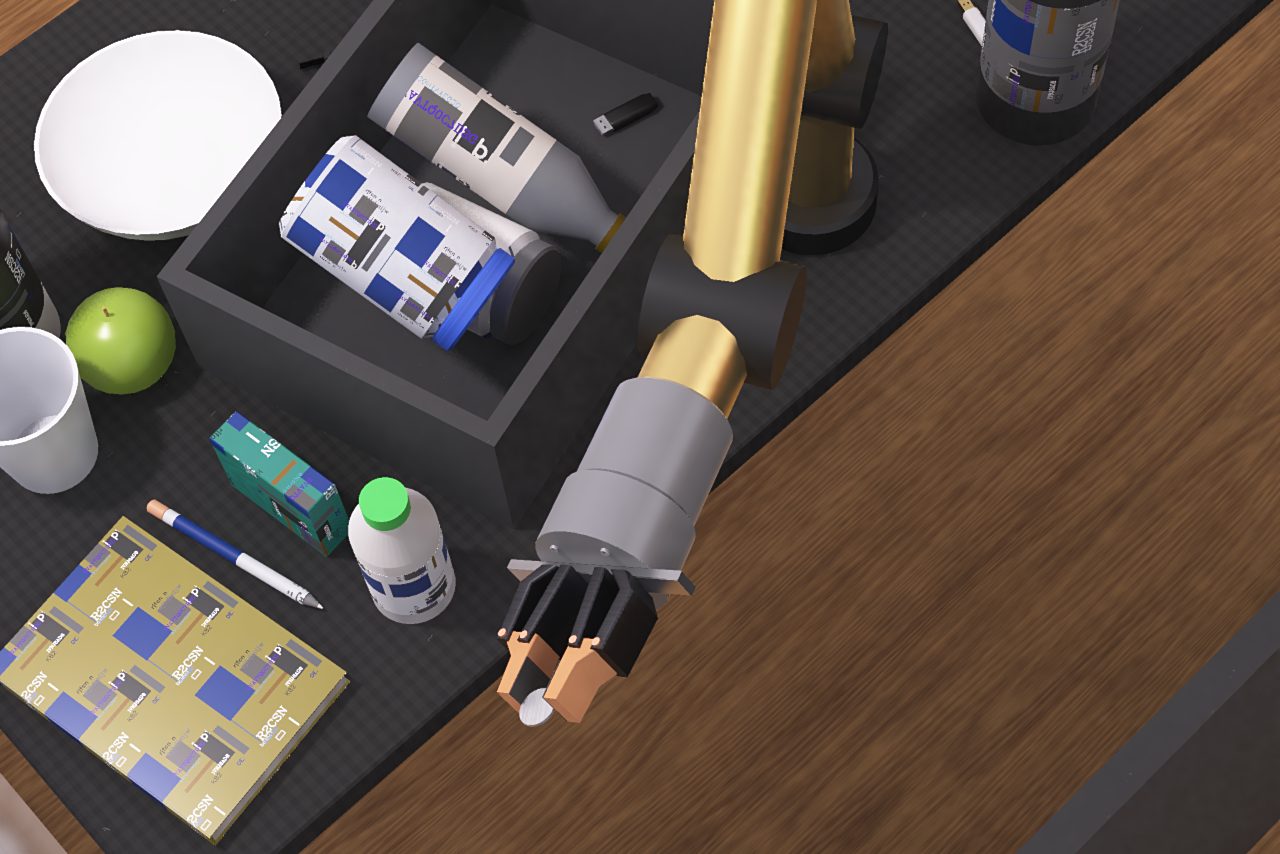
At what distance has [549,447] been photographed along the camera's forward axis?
1437 mm

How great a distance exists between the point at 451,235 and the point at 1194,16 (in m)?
0.613

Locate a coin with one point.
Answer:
(535, 709)

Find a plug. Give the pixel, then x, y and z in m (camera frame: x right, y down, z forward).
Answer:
(626,114), at (-0.010, -0.228, 1.585)

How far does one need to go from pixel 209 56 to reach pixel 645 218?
1.282ft

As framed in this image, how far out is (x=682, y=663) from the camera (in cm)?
215.2

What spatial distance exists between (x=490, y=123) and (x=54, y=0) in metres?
1.317

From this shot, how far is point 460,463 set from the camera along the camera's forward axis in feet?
4.580

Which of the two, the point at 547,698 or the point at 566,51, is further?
the point at 566,51

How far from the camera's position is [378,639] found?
141.4 centimetres

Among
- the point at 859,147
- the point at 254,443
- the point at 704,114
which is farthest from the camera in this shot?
the point at 859,147

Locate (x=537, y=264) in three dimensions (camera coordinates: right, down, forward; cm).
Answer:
(-6.9, -10.9, 145.7)

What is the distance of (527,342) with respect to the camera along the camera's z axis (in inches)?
59.43

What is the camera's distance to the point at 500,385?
149.5 centimetres

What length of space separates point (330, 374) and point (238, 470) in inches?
3.82

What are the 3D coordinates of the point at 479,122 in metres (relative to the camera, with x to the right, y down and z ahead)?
(-0.108, -0.204, 1.454)

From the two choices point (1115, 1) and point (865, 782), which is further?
point (865, 782)

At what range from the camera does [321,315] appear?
1.528m

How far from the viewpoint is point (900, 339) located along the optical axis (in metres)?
2.313
